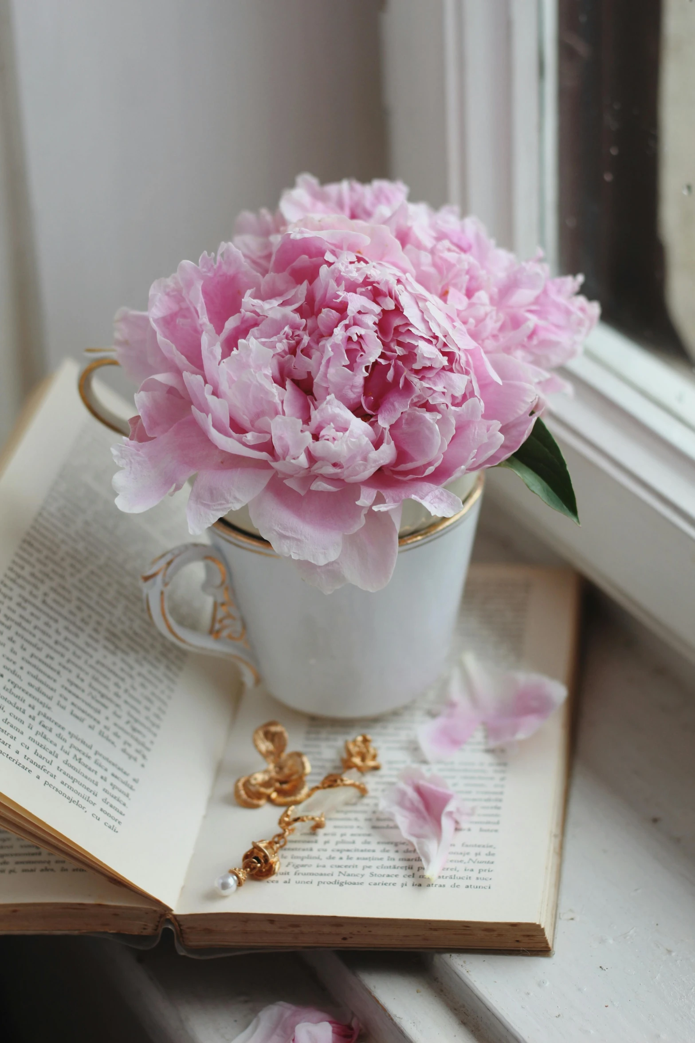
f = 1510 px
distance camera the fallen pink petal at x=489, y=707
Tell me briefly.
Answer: Somewhere near 48.5 cm.
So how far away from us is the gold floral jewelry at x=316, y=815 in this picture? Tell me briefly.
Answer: Maybe 44.9 cm.
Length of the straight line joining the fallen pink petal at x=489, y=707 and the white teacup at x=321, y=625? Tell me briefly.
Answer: About 7.1 cm apart.
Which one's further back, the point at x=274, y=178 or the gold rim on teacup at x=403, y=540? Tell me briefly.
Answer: Looks like the point at x=274, y=178.
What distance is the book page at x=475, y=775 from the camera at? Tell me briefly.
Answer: Somewhere near 46.3 cm.
